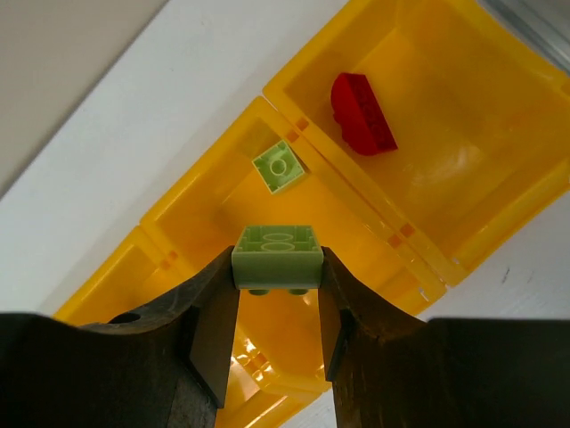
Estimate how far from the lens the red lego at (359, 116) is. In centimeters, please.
Depth: 24.5 centimeters.
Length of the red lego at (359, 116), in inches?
Best guess, 2.4 inches.
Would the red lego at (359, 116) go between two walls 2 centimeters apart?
no
